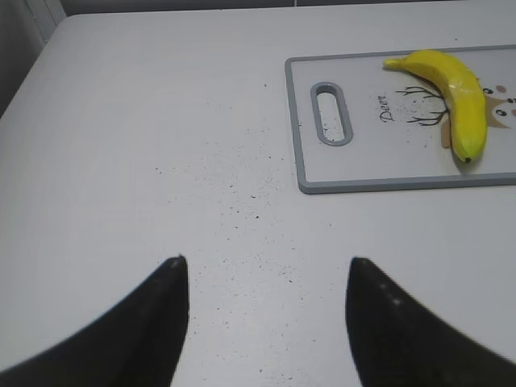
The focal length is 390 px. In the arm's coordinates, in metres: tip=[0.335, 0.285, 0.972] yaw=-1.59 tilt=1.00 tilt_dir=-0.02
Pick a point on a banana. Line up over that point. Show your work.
Banana: pixel (455, 81)
Going straight down, the gripper lands: below the picture
Gap right in the picture: about 0.216 m
Gap up in the picture: about 0.314 m
Picture right, in the arm's axes = (cos(yaw), sin(yaw)) = (cos(-1.59), sin(-1.59)) = (-0.019, -1.000)
Picture up, in the arm's axes = (-sin(yaw), cos(yaw)) = (1.000, -0.019)
Move = gap right * picture right + gap up * picture up = 0.216 * (-0.019, -1.000) + 0.314 * (1.000, -0.019) = (0.310, -0.222) m
Goal = tip + move = (0.335, 0.285) + (0.310, -0.222) = (0.645, 0.063) m
Distance to move = sqrt(0.310^2 + (-0.222)^2) = 0.381 m
Lined up before moving (within 0.02 m)? 0.381 >= 0.02, so no
